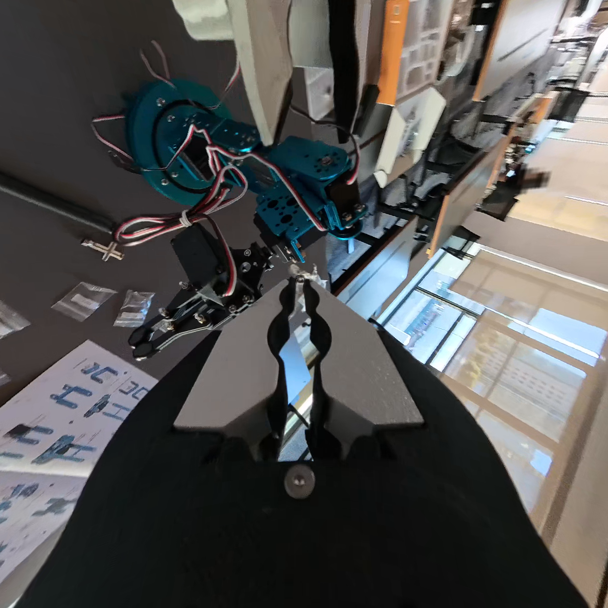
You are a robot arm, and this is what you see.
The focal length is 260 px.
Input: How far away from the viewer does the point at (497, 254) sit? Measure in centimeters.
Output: Roughly 436.1 cm from the viewpoint.
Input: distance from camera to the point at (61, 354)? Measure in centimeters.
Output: Approximately 35.3 cm.
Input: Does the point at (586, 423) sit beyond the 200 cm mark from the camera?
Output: Yes.
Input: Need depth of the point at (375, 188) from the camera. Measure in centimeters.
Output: Looks like 269.1 cm.
